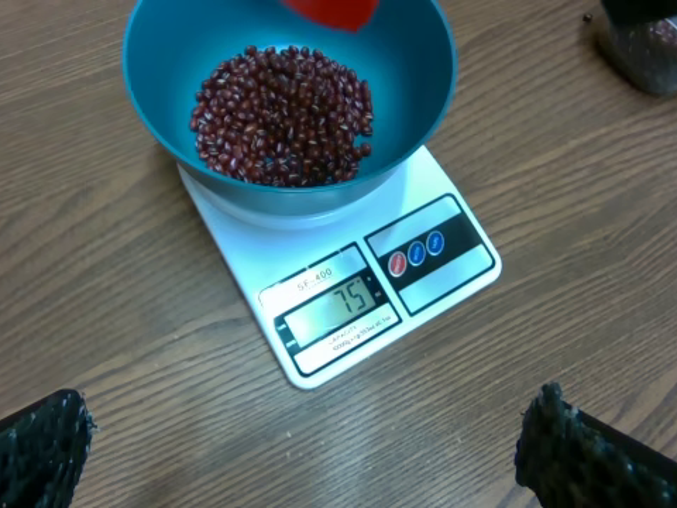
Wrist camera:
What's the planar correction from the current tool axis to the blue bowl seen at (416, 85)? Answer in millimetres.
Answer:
Move 59 mm right and 44 mm up.
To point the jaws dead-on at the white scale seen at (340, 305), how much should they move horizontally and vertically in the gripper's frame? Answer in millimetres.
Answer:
Go 16 mm right and 72 mm down.
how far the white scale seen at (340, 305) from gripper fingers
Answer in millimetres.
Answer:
It measures 174 mm.
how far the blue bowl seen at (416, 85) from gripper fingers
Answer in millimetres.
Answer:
It measures 220 mm.
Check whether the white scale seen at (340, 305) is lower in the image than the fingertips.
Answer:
No.
